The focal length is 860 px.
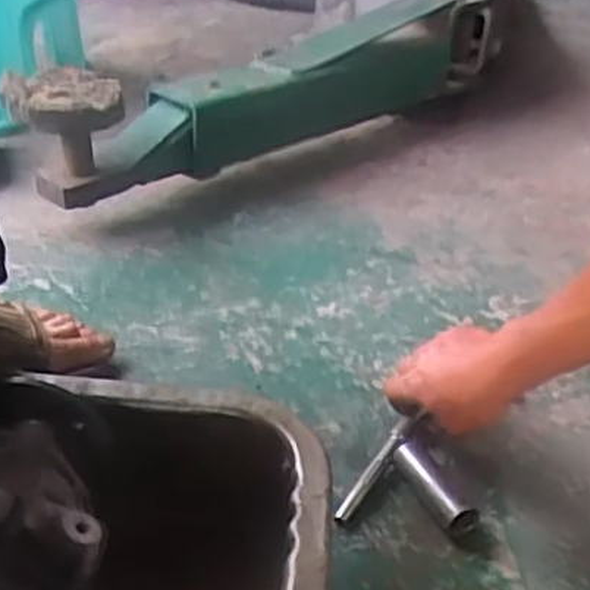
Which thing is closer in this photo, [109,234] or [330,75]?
[109,234]

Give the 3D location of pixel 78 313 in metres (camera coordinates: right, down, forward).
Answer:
(-0.207, 0.018, 0.819)

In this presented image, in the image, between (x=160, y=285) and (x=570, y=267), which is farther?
(x=570, y=267)

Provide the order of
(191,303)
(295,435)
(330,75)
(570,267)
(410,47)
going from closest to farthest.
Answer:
(295,435)
(191,303)
(570,267)
(330,75)
(410,47)

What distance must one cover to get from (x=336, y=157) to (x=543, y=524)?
694 millimetres

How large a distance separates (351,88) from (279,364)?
0.55 metres

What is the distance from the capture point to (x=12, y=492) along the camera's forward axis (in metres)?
0.42

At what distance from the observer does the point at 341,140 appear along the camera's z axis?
1231 mm

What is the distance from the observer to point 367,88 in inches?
47.76

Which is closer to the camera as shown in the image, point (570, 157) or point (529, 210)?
point (529, 210)

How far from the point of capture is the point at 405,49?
1.24 m

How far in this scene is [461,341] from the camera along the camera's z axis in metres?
0.65

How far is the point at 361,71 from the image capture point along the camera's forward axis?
117.1 cm

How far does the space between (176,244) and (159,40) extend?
2.585ft

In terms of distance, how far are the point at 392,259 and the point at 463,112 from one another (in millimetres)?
535

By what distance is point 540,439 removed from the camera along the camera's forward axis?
2.306 feet

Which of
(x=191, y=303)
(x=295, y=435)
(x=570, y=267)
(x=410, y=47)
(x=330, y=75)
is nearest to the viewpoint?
(x=295, y=435)

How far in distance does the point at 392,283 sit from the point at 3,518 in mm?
559

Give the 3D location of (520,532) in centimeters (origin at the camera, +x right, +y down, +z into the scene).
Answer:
(16.5, 17.3, 61.4)

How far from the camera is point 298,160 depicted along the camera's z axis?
3.769 feet

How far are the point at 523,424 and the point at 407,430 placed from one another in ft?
0.36

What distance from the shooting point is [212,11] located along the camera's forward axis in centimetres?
177.8

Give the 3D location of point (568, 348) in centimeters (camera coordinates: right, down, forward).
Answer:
(17.0, 3.3, 53.2)
